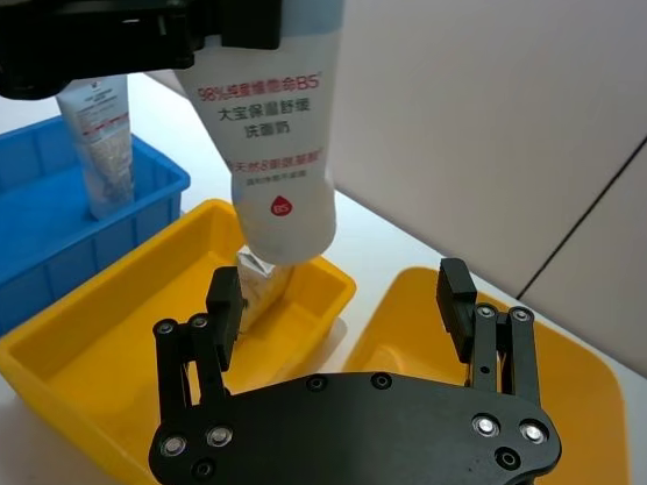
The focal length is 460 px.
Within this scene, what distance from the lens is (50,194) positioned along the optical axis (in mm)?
518

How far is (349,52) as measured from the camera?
54.5 centimetres

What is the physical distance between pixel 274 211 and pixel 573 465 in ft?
1.219

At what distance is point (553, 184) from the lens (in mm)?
482

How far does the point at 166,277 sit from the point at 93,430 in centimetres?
18.2

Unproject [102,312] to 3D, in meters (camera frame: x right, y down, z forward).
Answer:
(-0.189, 0.060, 0.391)

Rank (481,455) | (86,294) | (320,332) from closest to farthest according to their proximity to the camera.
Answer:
(481,455), (86,294), (320,332)

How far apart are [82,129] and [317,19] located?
35.4 centimetres

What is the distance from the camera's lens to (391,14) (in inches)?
19.21

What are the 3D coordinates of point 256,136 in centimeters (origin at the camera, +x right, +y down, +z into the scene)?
(-2.3, -3.7, 15.9)

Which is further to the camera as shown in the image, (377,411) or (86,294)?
(86,294)

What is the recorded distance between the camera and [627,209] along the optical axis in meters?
0.448

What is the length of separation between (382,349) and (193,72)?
38.2 cm

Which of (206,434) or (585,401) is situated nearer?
(206,434)

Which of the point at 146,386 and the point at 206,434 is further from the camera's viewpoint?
the point at 146,386

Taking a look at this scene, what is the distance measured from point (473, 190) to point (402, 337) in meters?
0.203

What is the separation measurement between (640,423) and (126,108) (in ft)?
2.055

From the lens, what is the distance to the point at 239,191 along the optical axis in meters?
0.181

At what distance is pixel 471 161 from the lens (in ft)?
1.723

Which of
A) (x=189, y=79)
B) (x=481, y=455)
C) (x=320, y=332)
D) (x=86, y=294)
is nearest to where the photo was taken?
(x=481, y=455)

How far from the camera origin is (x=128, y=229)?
0.444m

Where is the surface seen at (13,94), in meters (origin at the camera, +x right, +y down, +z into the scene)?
(-0.079, -0.038, 0.114)

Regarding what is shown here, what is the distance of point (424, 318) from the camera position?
44.6 cm
